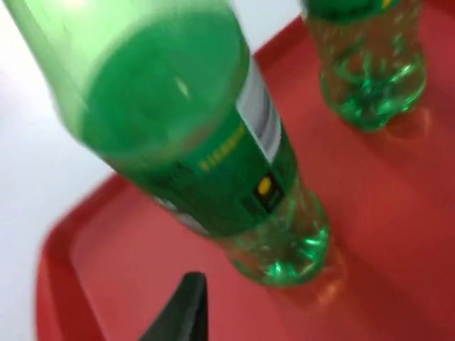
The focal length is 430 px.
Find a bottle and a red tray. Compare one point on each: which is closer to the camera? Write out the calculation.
Bottle: at (373, 72), depth ~ 23.9 cm
Red tray: at (116, 258), depth ~ 32.1 cm
Compare the depths: 23.9 < 32.1
Answer: bottle
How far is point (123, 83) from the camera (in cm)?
12.3
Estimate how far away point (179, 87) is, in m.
0.126
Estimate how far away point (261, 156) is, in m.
0.159
